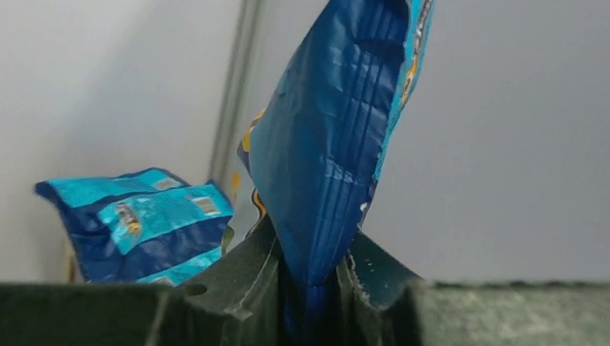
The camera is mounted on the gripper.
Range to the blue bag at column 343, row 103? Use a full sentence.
The range from the camera to the blue bag at column 343, row 103 is 8.3 cm.
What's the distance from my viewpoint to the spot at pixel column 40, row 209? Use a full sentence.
The distance from the camera to the spot at pixel column 40, row 209 comes out to 66.4 cm.
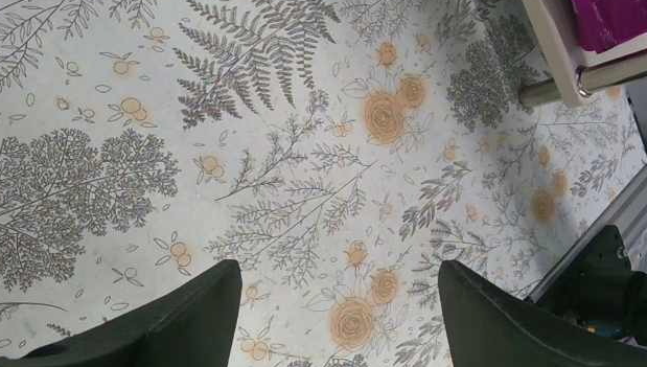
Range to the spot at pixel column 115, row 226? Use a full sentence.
The range from the camera to the spot at pixel column 115, row 226 is 28.1 cm.
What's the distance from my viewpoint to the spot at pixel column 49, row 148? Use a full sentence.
The distance from the camera to the spot at pixel column 49, row 148 comes out to 26.9 cm.
